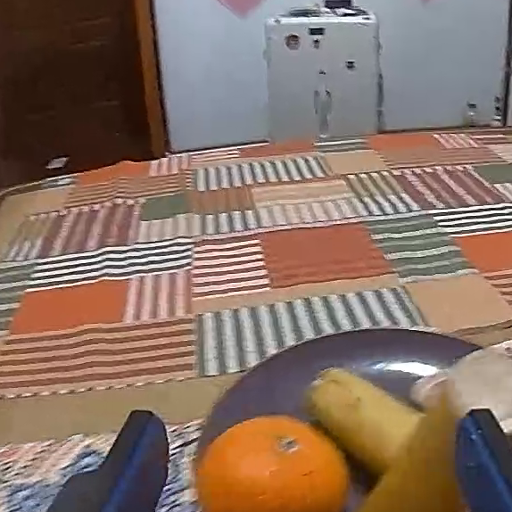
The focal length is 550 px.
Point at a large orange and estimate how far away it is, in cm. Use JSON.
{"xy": [269, 483], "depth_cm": 20.3}
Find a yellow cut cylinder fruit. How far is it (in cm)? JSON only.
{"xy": [413, 504], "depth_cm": 17.8}
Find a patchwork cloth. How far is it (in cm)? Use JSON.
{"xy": [176, 266], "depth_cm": 82.0}
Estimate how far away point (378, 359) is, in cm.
32.5
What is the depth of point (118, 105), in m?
2.411
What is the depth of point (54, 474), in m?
0.272
